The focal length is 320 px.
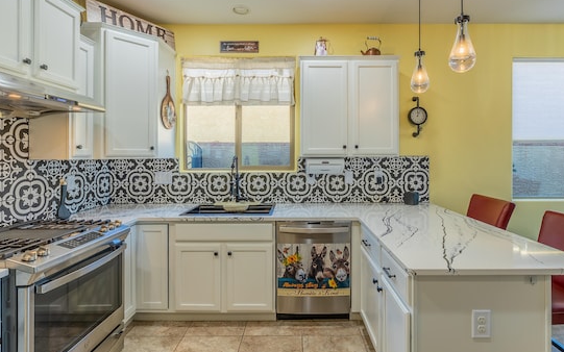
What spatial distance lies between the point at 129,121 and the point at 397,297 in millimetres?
2431

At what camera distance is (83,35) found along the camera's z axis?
249cm

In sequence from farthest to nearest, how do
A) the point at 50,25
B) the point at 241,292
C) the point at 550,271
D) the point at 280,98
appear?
the point at 280,98 > the point at 241,292 > the point at 50,25 > the point at 550,271

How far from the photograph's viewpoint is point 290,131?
3308mm

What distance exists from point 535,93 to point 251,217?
314 cm

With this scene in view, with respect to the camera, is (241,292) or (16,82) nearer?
(16,82)

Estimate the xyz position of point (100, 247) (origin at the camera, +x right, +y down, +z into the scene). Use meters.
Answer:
(-1.11, 0.44, 1.92)

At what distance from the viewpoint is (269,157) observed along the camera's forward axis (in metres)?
3.32

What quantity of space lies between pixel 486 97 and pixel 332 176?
1747mm

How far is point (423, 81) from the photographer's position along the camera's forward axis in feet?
7.77

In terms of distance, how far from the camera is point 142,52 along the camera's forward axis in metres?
2.72

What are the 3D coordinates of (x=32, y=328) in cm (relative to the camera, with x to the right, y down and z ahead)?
(-114, 70, 144)

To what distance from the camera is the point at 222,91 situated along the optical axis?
3197 mm

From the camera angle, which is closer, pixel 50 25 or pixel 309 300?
pixel 50 25

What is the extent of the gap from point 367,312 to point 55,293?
78.4 inches

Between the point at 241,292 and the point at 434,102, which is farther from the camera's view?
the point at 434,102

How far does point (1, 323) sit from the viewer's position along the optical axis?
4.54 ft

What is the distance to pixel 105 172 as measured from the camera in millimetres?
3132

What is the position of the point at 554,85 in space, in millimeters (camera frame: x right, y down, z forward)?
(2762, -915, 3274)

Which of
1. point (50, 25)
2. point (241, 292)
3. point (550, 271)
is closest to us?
point (550, 271)

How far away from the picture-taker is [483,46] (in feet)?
10.6

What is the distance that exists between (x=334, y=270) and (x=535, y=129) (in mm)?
2584

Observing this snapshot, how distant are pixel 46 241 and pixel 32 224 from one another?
58 cm
